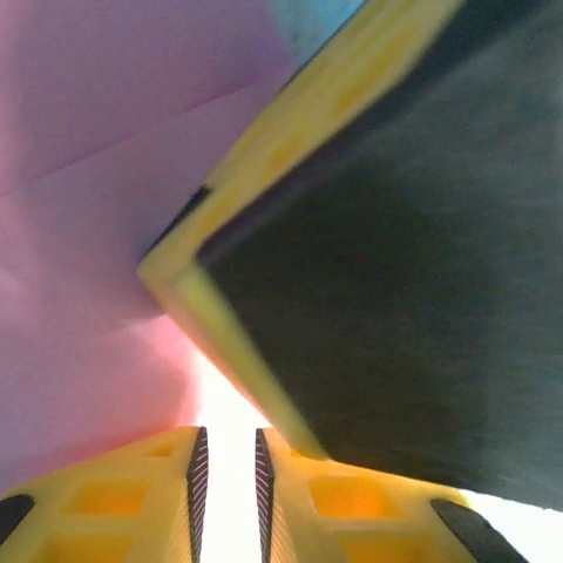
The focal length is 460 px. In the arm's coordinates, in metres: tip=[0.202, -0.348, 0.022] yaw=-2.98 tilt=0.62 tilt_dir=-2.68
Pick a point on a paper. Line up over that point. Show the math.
Paper: at (26, 235)
Going straight down, the gripper lands at: (204, 422)
Offset right in the picture ~ -0.031 m
Offset up in the picture ~ 0.047 m
Picture right, in the arm's axes = (cos(yaw), sin(yaw)) = (cos(-2.98), sin(-2.98)) = (-0.987, -0.161)
Picture up, in the arm's axes = (-sin(yaw), cos(yaw)) = (0.161, -0.987)
Move = offset right * picture right + offset up * picture up = -0.031 * (-0.987, -0.161) + 0.047 * (0.161, -0.987) = (0.038, -0.041) m
Goal = tip + move = (0.202, -0.348) + (0.038, -0.041) = (0.240, -0.389) m
Length of the move = sqrt(0.038**2 + (-0.041)**2) = 0.056 m
Already lined up (within 0.02 m)? 0.056 >= 0.02, so no
